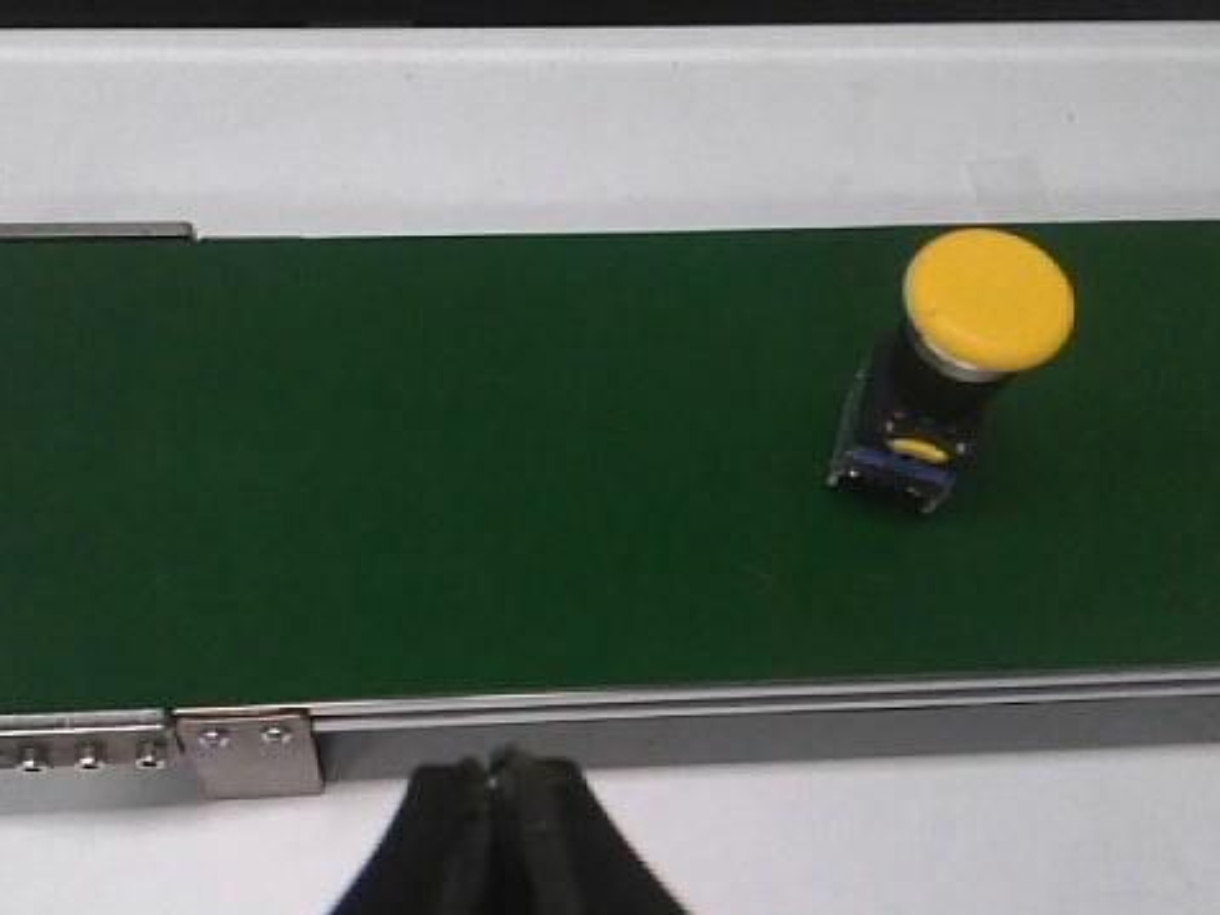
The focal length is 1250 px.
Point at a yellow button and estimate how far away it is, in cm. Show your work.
Pixel: (988, 296)
Opposite edges: (906, 299), (1072, 299)
Apparent size = 1072 − 906 = 166 px
Real size ≈ 3.8 cm
Depth = focal length × real size / apparent size = 1250 × 3.8 / 166 = 28.6 cm
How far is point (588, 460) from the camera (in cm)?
35.0
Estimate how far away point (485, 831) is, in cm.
10.9
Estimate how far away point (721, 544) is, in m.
0.340
